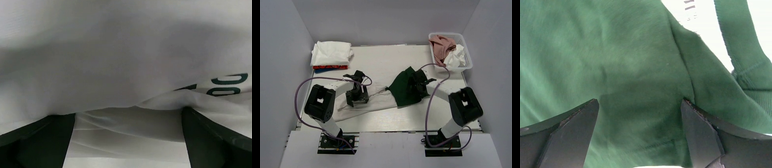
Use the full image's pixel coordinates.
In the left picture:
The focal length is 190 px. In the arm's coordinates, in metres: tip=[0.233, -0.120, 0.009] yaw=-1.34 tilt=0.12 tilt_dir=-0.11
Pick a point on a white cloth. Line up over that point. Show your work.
White cloth: at (128, 43)
Spot straight below the gripper: (127, 110)
Gap right in the picture ≈ 0.002 m
Gap up in the picture ≈ 0.062 m
Picture right, in the arm's axes = (cos(yaw), sin(yaw)) = (cos(-1.34), sin(-1.34)) = (0.229, -0.973)
Picture up, in the arm's axes = (-sin(yaw), cos(yaw)) = (0.973, 0.229)
Move = gap right × picture right + gap up × picture up = 0.002 × (0.229, -0.973) + 0.062 × (0.973, 0.229) = (0.061, 0.012) m
Target = tip + move = (0.233, -0.120) + (0.061, 0.012) = (0.294, -0.108) m
Distance to move = √(0.061² + 0.012²) = 0.062 m
Lined up already (within 0.02 m)? 0.062 ≥ 0.02, so no
